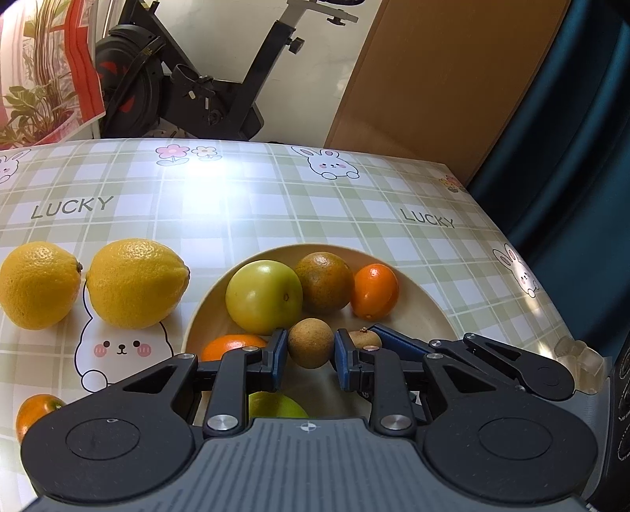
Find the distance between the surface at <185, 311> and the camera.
approx. 18.2 cm
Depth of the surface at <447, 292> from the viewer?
approx. 26.7 cm
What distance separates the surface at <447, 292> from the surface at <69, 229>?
approx. 35.3 cm
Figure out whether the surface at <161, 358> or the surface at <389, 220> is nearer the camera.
the surface at <161, 358>
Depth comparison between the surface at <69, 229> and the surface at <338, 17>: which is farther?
the surface at <338, 17>
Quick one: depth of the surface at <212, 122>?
approx. 84.0 cm
